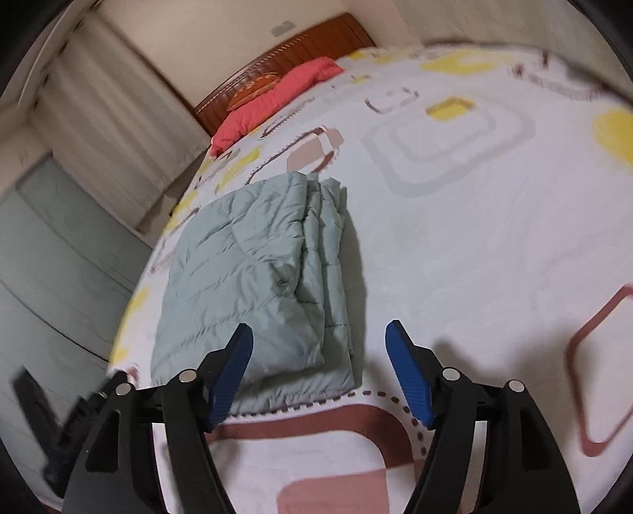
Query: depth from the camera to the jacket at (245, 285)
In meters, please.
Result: 0.171 metres.
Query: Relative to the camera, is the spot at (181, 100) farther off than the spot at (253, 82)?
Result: Yes.
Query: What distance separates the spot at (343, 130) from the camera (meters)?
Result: 0.451 metres.
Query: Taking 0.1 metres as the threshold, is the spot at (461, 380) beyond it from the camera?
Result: No.
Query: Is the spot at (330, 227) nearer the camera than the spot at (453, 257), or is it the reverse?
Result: The spot at (453, 257).
